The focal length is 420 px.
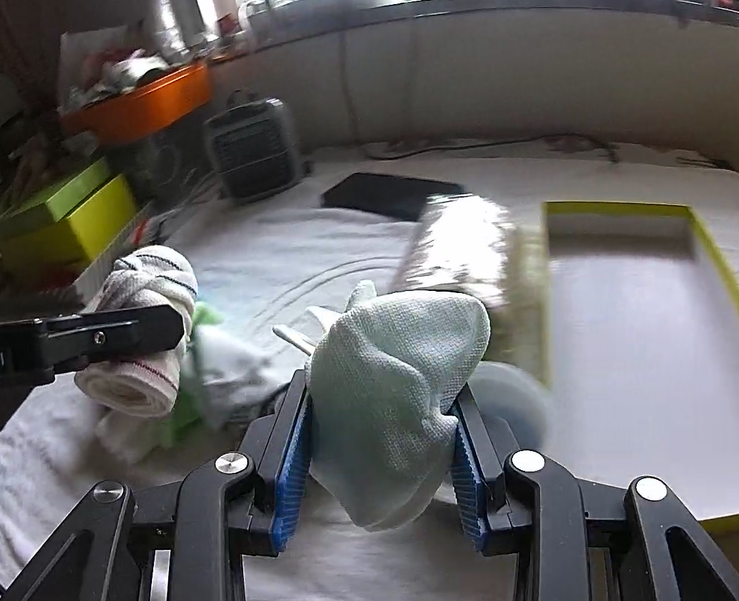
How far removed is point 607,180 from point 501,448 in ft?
1.487

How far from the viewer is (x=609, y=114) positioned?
491mm

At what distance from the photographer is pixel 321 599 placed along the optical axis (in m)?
0.173

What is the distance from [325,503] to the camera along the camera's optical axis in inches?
8.56

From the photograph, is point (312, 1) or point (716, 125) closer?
point (716, 125)

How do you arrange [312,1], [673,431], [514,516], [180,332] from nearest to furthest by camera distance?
[514,516], [180,332], [673,431], [312,1]

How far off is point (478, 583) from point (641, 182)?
446 millimetres

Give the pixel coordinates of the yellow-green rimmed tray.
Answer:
[738, 298]

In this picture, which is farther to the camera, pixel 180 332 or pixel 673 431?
pixel 673 431

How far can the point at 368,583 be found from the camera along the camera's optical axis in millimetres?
177

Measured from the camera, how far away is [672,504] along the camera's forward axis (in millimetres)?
57

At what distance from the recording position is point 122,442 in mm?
244

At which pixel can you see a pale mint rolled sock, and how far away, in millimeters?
(404, 400), 93 millimeters

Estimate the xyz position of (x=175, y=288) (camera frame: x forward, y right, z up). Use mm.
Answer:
(166, -83, 4)

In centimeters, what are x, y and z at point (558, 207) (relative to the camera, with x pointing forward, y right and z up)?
(33.9, 16.8, 8.1)

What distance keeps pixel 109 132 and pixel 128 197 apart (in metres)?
0.118

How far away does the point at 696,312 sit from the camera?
0.245 meters

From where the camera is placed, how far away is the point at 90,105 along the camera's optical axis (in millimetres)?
522

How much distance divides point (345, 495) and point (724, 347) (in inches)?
11.05
